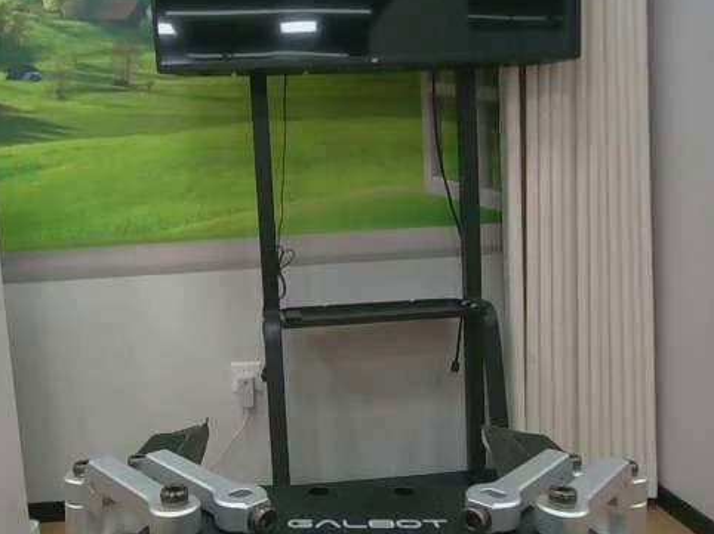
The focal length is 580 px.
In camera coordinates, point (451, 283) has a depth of 163.7cm.
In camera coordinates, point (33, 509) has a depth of 154.0cm.
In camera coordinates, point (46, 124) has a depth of 150.1cm.
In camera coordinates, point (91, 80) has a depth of 150.7cm.
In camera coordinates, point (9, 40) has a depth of 148.1cm.
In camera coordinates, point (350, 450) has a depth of 163.3cm.
